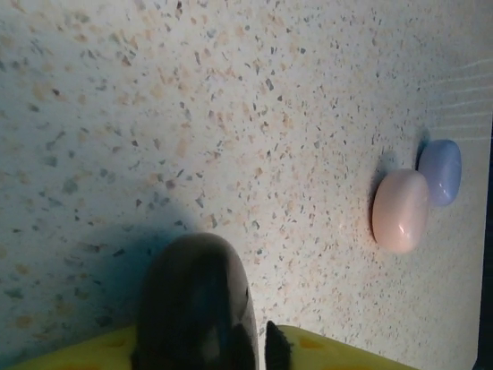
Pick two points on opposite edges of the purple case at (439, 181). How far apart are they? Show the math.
Physical size ≈ 4.7 cm
Opposite edges: (439, 140), (439, 205)
Apparent size = 205 − 140 = 65 px
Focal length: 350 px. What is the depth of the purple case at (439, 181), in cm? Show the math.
Depth = focal length × physical size / apparent size = 350 × 4.7 / 65 = 25.3 cm
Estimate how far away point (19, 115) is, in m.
0.072
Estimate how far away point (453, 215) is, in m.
0.343
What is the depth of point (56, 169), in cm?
7.8
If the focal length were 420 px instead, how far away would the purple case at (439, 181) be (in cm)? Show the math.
Depth = focal length × physical size / apparent size = 420 × 4.7 / 65 = 30.4 cm
